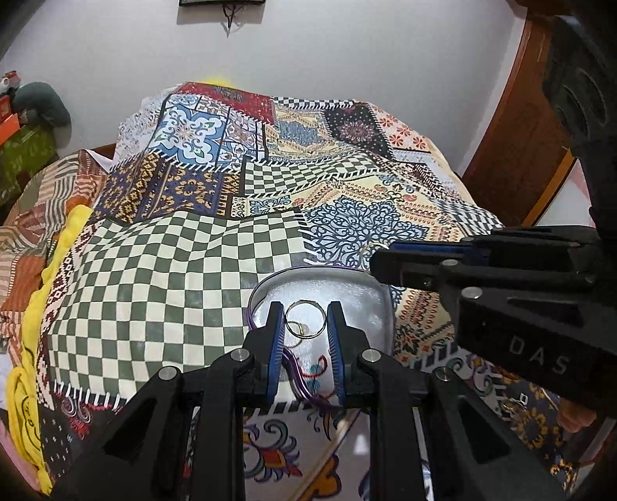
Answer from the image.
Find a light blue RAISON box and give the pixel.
I don't see any light blue RAISON box in this image.
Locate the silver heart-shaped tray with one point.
[358, 294]
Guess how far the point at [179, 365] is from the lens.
About 130 millimeters.
